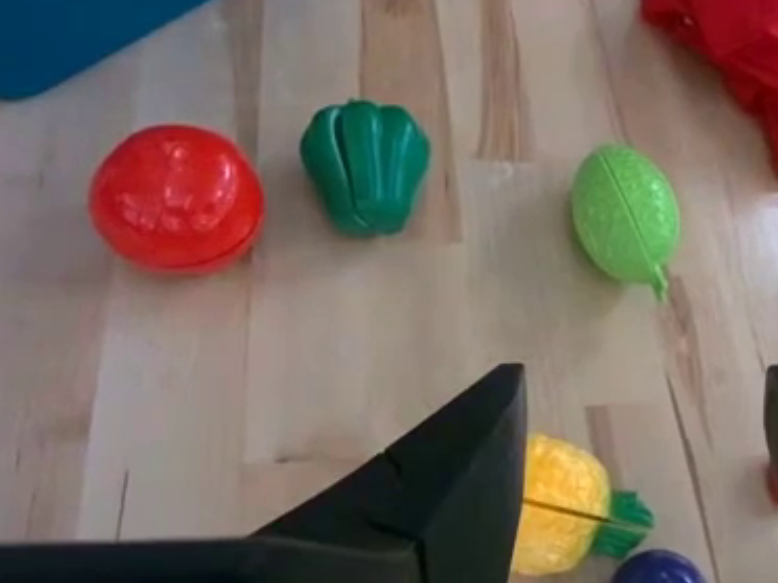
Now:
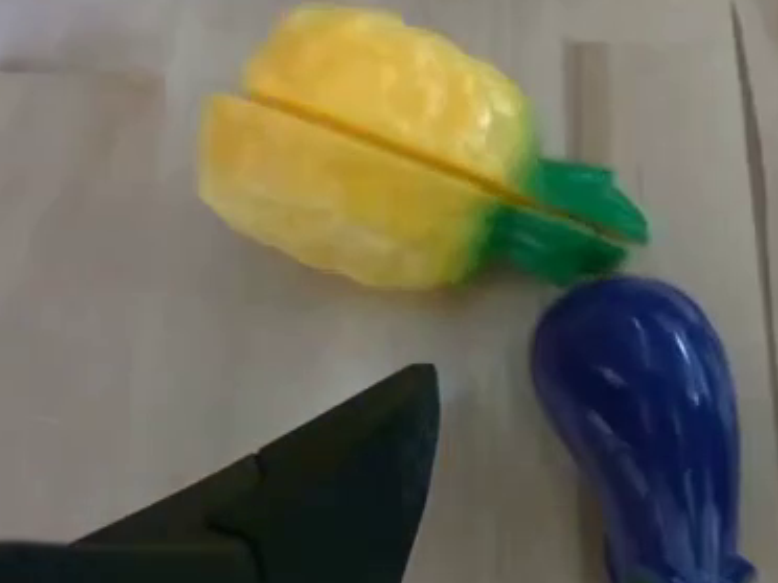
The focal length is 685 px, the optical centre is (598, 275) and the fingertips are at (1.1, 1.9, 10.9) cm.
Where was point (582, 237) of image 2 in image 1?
[632, 533]
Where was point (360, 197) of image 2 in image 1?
[546, 536]
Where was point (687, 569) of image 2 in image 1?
out of view
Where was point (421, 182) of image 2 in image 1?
[572, 524]
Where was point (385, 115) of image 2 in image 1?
[559, 496]
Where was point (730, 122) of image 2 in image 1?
[676, 445]
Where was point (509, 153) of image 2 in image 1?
[603, 500]
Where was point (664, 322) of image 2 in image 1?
[679, 573]
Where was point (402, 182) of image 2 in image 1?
[564, 526]
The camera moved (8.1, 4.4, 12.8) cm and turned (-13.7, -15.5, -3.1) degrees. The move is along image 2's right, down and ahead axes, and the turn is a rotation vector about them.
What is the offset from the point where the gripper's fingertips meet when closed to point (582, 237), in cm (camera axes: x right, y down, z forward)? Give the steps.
Match in image 1: (632, 533)
Lens distortion: small
Corrected for the turn = (632, 533) rotated by (13.7, 15.5, 3.1) degrees = (808, 372)
Parallax in x = 808 − 582 = 226 px
Pixels from centre = 808 − 598 = 210 px
Depth = (focal length × move right − pixels from centre × move ahead) / parallax = (685 × 8.1 − 210 × 12.8) / 226 = (5548.5 − 2688) / 226 = 2860.5 / 226 = 12.7 cm
Right of the camera = (x − centre x) × depth / focal length = (582 − 598) × 12.7 / 685 = -0.3 cm
Down from the camera = (y − centre y) × depth / focal length = (237 − 275) × 12.7 / 685 = -0.7 cm
From the fingertips = (right, down, depth) − fingertips = (-0.3, -0.7, 12.7) − (1.1, 1.9, 10.9) = (-1.4, -2.6, 1.8) cm
Between the fingers? no
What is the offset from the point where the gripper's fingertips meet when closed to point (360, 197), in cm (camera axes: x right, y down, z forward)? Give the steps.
Match in image 1: (546, 536)
Lens distortion: small
Corrected for the turn = (546, 536) rotated by (13.7, 15.5, 3.1) degrees = (722, 364)
Parallax in x = 722 − 360 = 362 px
Pixels from centre = 722 − 598 = 124 px
Depth = (focal length × move right − pixels from centre × move ahead) / parallax = (685 × 8.1 − 124 × 12.8) / 362 = (5548.5 − 1587.2) / 362 = 3961.3 / 362 = 10.9 cm
Right of the camera = (x − centre x) × depth / focal length = (360 − 598) × 10.9 / 685 = -3.8 cm
Down from the camera = (y − centre y) × depth / focal length = (197 − 275) × 10.9 / 685 = -1.2 cm
From the fingertips = (right, down, depth) − fingertips = (-3.8, -1.2, 10.9) − (1.1, 1.9, 10.9) = (-4.9, -3.1, 0.0) cm
Between the fingers? no
